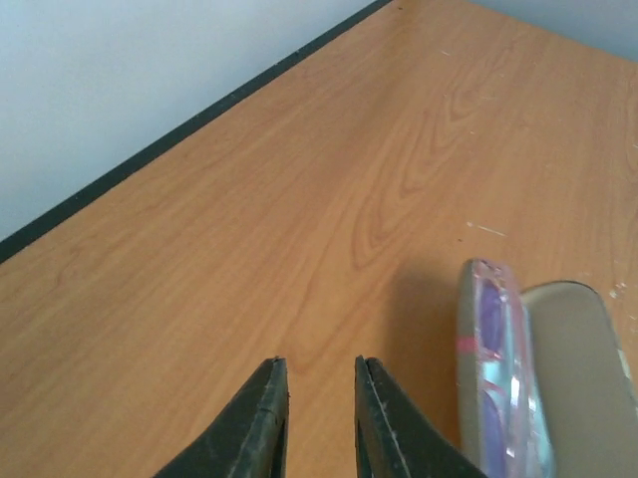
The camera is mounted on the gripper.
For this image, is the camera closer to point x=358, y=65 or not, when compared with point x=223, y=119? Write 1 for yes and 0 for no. 0
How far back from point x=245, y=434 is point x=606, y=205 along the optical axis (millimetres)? 319 millimeters
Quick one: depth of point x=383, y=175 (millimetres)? 364 millimeters
